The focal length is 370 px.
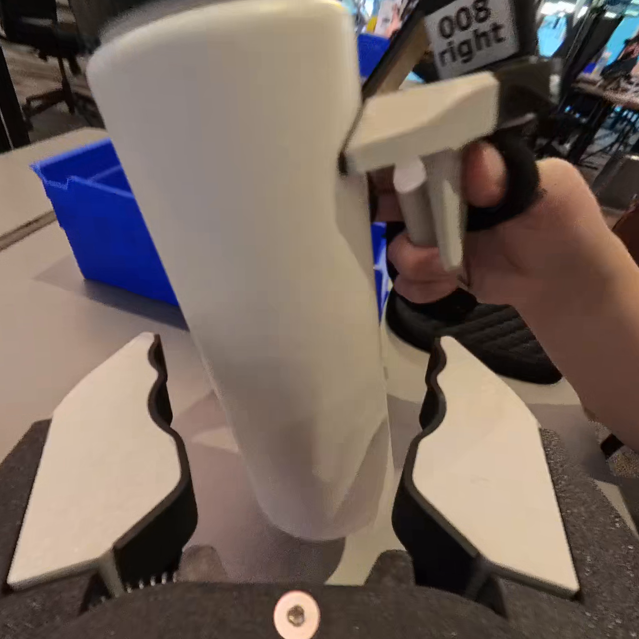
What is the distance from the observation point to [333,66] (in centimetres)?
9.0

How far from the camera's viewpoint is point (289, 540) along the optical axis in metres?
0.207

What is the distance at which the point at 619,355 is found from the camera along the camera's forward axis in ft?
0.759

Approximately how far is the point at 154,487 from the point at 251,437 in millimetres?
72

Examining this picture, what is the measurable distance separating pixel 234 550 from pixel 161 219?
0.184 m

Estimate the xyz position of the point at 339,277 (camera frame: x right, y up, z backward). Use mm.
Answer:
(5, 11, -111)

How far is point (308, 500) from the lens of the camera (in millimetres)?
146

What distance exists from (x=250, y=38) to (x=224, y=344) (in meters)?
0.075

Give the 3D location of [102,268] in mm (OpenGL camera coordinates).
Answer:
(-201, 45, -339)

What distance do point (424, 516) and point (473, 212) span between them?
0.118 metres

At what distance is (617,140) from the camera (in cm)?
461.8

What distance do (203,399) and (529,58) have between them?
0.833ft

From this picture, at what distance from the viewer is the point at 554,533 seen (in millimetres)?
63

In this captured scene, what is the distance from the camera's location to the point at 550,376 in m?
0.367

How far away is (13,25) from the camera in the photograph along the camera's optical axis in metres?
2.296

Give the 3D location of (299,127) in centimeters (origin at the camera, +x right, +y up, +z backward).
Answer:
(-0.5, 4.3, -8.9)

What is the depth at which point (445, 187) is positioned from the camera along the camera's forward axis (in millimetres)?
122
